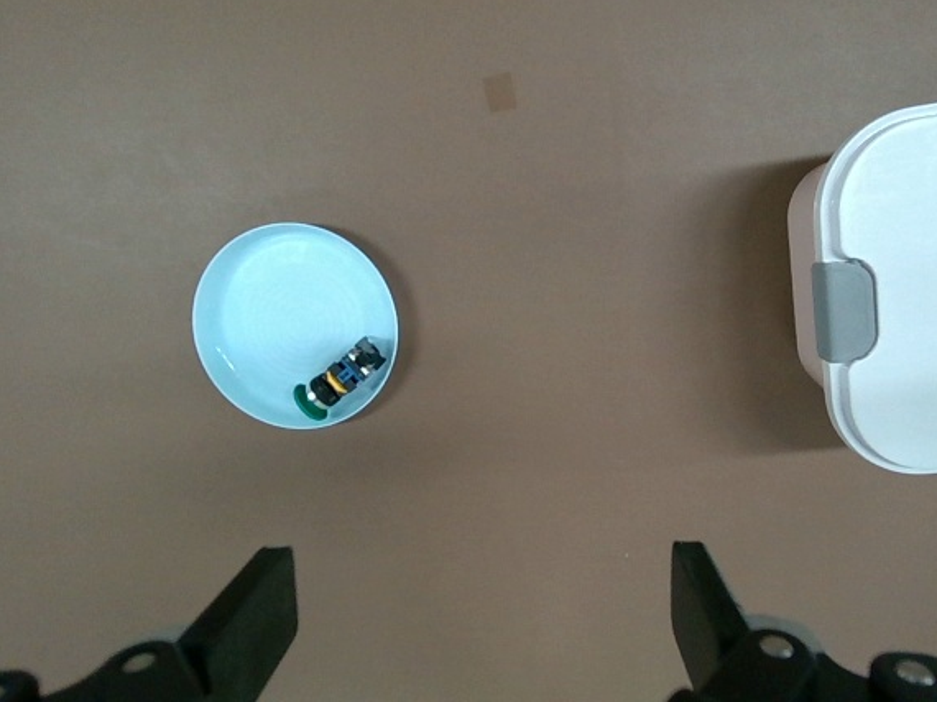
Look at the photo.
<question>Looking at this frame, how far are the fingertips from the small black green-capped switch located at x=337, y=378? Measure in centimetres.</question>
<answer>40.5 cm</answer>
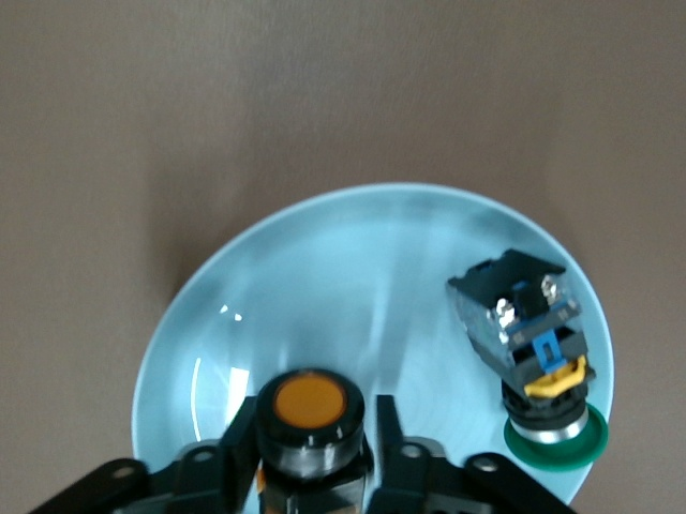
<question>Looking at this frame, how far are the fingertips from the pale blue plate located at x=323, y=269? Measure in centimetres.</question>
<answer>6.0 cm</answer>
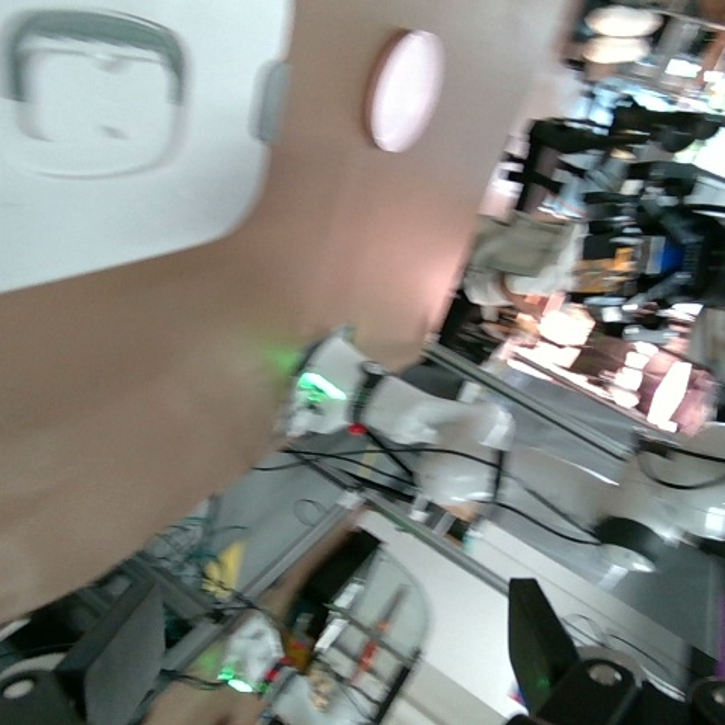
<question>Looking at this frame, how far are the fingertips from the white box located at x=55, y=151? Measure in centimetres.</question>
<answer>32.8 cm</answer>
